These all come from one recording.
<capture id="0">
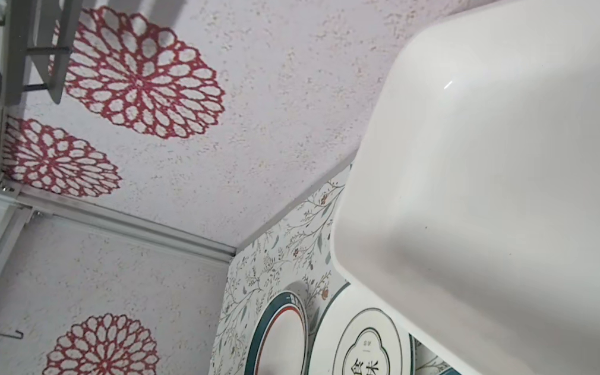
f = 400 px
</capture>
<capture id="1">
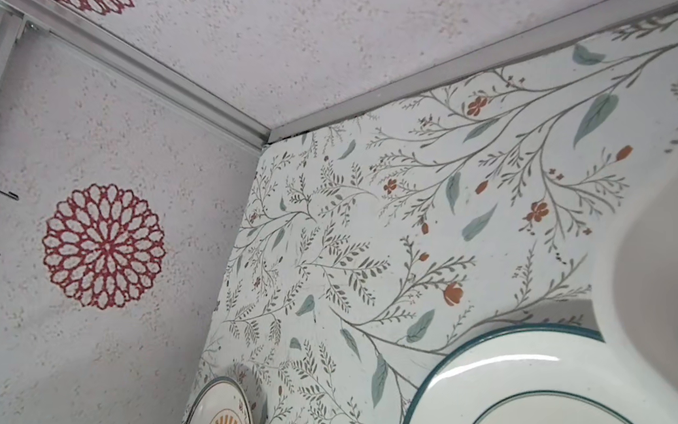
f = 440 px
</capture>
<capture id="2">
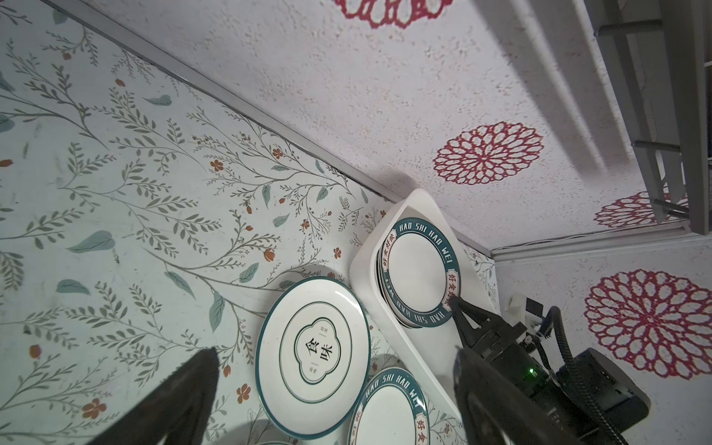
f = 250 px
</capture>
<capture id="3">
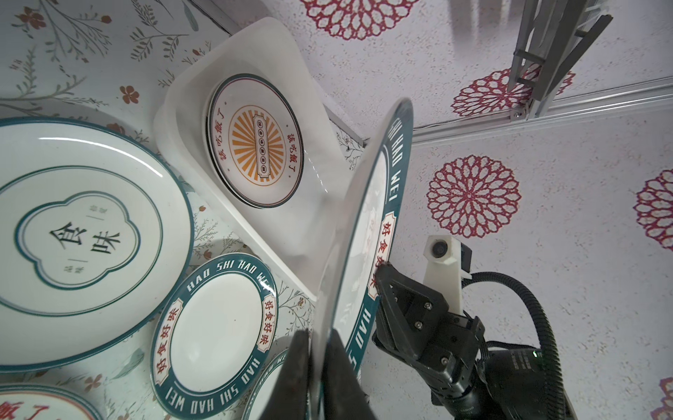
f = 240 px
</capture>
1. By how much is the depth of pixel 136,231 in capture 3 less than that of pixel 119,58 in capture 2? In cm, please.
5
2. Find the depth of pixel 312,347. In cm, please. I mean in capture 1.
43
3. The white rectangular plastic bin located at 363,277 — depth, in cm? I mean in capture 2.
36
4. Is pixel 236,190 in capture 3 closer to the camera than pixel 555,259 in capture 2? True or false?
true
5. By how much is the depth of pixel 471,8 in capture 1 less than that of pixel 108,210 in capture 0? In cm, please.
47
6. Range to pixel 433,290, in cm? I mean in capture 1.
35
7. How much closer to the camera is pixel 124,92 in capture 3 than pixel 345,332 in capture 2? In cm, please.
14
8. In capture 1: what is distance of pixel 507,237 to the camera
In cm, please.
33
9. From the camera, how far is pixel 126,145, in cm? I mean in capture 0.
71
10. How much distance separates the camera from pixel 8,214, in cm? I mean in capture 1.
52
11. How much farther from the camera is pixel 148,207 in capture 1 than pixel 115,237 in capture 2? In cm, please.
39
